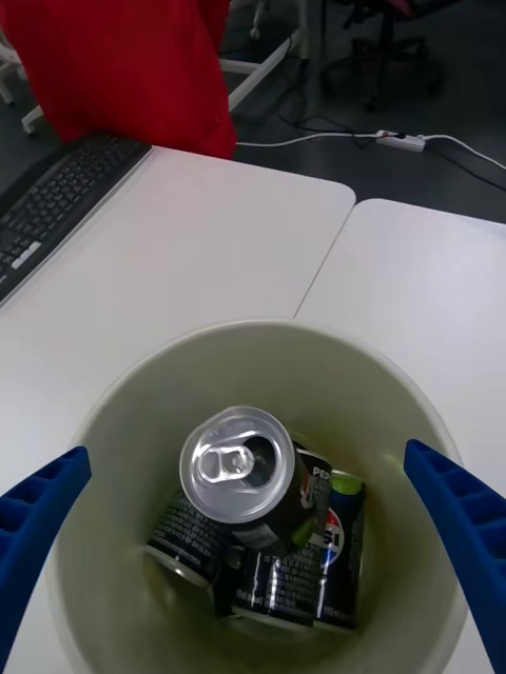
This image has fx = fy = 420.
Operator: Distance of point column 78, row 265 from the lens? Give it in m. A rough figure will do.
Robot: 0.64
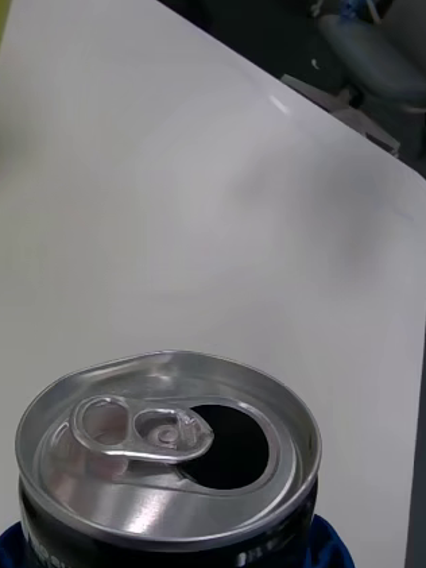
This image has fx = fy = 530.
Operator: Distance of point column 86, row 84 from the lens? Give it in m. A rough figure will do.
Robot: 0.56
